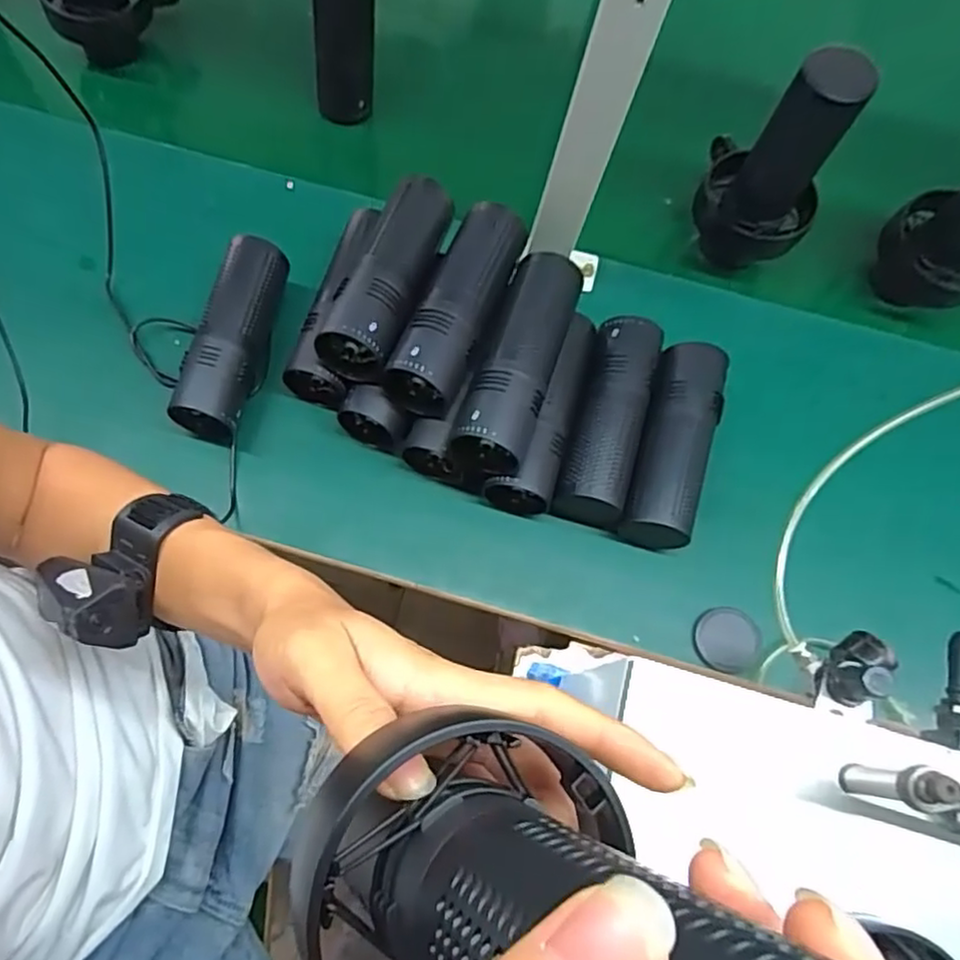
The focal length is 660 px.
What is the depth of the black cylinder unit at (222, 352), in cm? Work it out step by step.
Edge pixels: (274, 243), (196, 437)
Real span ≈ 17.6 cm
Span in pixels = sqrt((274 - 196)^2 + (437 - 243)^2) = 209 px
Depth = focal length * real span / span in pixels = 660 * 17.6 / 209 = 55.6 cm
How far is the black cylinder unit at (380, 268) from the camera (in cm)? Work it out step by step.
Edge pixels: (434, 181), (338, 374)
Real span ≈ 16.8 cm
Span in pixels = sqrt((434 - 338)^2 + (374 - 181)^2) = 216 px
Depth = focal length * real span / span in pixels = 660 * 16.8 / 216 = 51.3 cm
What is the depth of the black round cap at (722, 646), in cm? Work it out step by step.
Edge pixels: (691, 641), (762, 641)
Real span ≈ 5.6 cm
Span in pixels = 762 - 691 = 71 px
Depth = focal length * real span / span in pixels = 660 * 5.6 / 71 = 52.1 cm
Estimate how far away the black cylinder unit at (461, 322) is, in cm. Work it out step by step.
Edge pixels: (509, 210), (406, 409)
Real span ≈ 17.2 cm
Span in pixels = sqrt((509 - 406)^2 + (409 - 210)^2) = 224 px
Depth = focal length * real span / span in pixels = 660 * 17.2 / 224 = 50.7 cm
